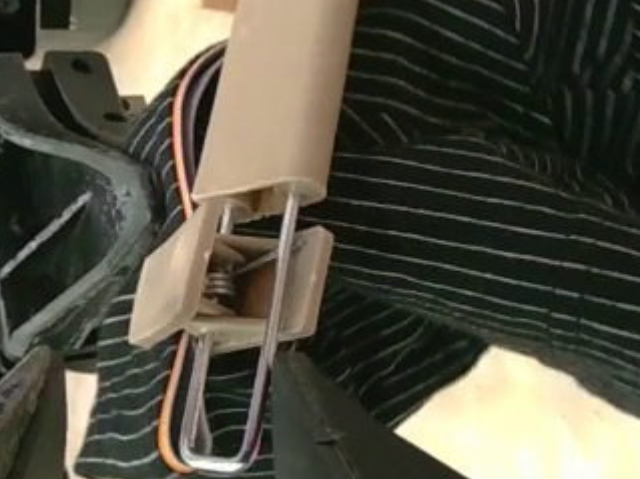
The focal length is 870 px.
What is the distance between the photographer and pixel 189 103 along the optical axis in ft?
0.618

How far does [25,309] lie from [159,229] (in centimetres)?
7.1

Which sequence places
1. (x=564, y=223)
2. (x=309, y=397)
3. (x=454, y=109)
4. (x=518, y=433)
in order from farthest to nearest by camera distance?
1. (x=518, y=433)
2. (x=454, y=109)
3. (x=564, y=223)
4. (x=309, y=397)

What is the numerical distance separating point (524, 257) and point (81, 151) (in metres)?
0.109

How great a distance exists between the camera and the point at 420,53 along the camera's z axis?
213 mm

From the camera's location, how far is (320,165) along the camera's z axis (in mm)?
156

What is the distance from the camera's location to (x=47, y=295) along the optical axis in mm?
239

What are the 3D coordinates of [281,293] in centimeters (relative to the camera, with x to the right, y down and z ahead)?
(-0.8, 1.0, 16.2)

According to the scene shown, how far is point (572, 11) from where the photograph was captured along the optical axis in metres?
0.224

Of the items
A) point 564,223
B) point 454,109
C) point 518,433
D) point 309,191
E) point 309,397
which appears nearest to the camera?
point 309,397

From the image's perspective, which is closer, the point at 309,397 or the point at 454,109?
the point at 309,397

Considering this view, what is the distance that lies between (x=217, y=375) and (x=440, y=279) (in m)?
0.051

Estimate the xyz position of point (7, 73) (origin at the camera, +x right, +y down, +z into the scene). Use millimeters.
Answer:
(-99, -53, 263)

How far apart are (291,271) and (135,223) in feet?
0.150

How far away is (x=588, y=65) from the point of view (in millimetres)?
226

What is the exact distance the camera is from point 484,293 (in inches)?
7.40

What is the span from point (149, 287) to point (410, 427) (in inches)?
6.43

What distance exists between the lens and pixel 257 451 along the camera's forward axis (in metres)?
0.168

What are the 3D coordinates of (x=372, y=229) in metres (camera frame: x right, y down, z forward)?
(0.010, -0.002, 0.187)

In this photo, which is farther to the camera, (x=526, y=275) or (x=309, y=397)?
(x=526, y=275)

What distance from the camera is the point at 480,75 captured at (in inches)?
8.56

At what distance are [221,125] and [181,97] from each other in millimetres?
25

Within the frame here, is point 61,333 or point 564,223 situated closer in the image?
point 564,223
